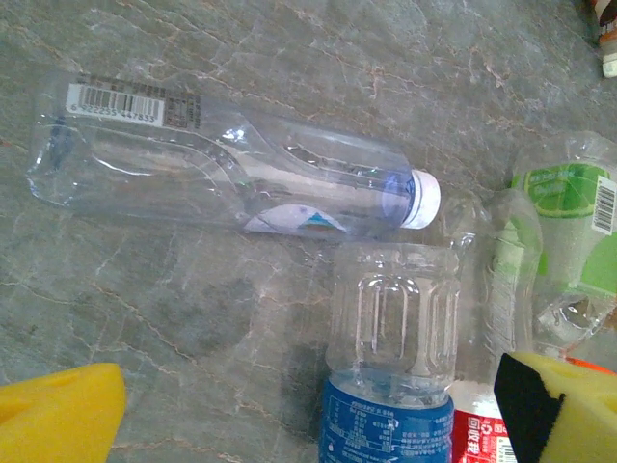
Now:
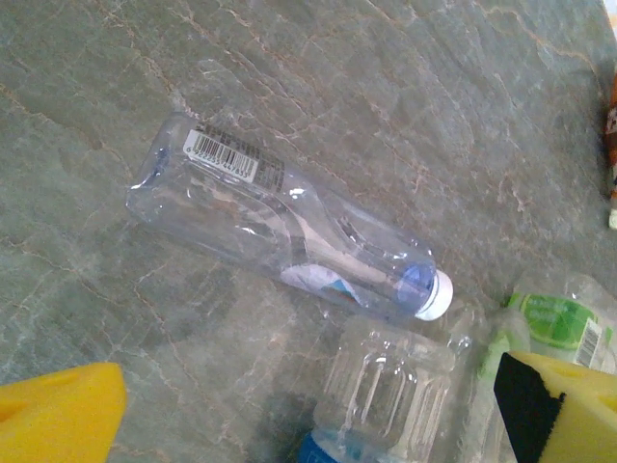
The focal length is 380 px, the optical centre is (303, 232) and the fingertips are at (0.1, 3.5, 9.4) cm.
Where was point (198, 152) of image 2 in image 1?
[86, 108]
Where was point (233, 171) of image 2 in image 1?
[136, 118]
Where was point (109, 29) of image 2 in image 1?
out of view
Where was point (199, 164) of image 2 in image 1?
[90, 121]
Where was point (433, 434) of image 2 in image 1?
[454, 343]
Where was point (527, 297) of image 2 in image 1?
[528, 175]
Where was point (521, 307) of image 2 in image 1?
[523, 187]
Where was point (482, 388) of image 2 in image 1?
[498, 282]
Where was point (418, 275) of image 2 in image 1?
[397, 182]
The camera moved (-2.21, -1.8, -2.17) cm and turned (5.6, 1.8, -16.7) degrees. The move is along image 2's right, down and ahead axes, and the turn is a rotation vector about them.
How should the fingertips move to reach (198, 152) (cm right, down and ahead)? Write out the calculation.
In image 1: (86, 108)
Lens distortion: small
Without the rotation = (86, 108) rotated by (-5.6, -1.8, 16.7) degrees = (117, 89)
Shift in x = 117 - 198 = -81 px
Pixels from centre = 117 - 303 = -186 px
Depth = (focal length * move right - pixels from centre * move ahead) / shift = (380 * (-2.21) - (-186) * (-2.17)) / (-81) = (-839.8 - 403.62) / (-81) = -1243.42 / (-81) = 15.4 cm
Right of the camera = (x - centre x) * depth / focal length = (198 - 303) * 15.4 / 380 = -4.3 cm
Down from the camera = (y - centre y) * depth / focal length = (152 - 232) * 15.4 / 380 = -3.2 cm
Offset = (right, down, depth) - fingertips = (-4.3, -3.2, 15.4) - (0.1, 3.5, 9.4) = (-4.4, -6.7, 6.0) cm
If I closed now, would that point be between the fingertips? no
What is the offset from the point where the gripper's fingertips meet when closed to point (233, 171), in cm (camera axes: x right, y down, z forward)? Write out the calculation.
In image 1: (136, 118)
Lens distortion: small
Without the rotation = (136, 118) rotated by (-5.6, -1.8, 16.7) degrees = (161, 112)
Shift in x = 161 - 233 = -72 px
Pixels from centre = 161 - 303 = -142 px
Depth = (focal length * move right - pixels from centre * move ahead) / shift = (380 * (-2.21) - (-142) * (-2.17)) / (-72) = (-839.8 - 308.14) / (-72) = -1147.94 / (-72) = 15.9 cm
Right of the camera = (x - centre x) * depth / focal length = (233 - 303) * 15.9 / 380 = -2.9 cm
Down from the camera = (y - centre y) * depth / focal length = (171 - 232) * 15.9 / 380 = -2.6 cm
Offset = (right, down, depth) - fingertips = (-2.9, -2.6, 15.9) - (0.1, 3.5, 9.4) = (-3.0, -6.1, 6.5) cm
If I closed now, would that point be between the fingertips? no
